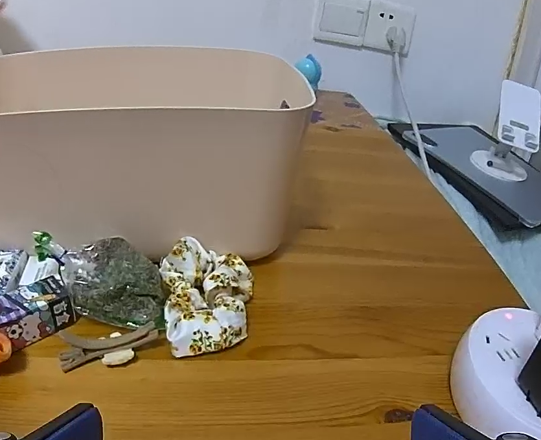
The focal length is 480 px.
If I'm looking through this camera, how far away is the point at 299,24?
About 76.8 cm.
What's the distance from my viewpoint to the point at 241,211?
31.0 cm, roughly.
Determine the distance from the point at 299,24 to the point at 424,26.
About 22.4 cm.
what's the real distance the point at 241,211 to the point at 355,143
The distance is about 32.7 cm.
From this vantage point, how far off is the point at 355,143?
The camera is 59.9 cm from the point at 355,143.
Say whether the point at 67,329 sits closer to the lens than the point at 424,26 does. (Y/N)
Y
Tell me how far into the scene the point at 181,205 sits, measured from the camera.
29.8 cm from the camera.
Is the point at 199,139 nearer than 20 cm to the camera or not? (Y/N)
N
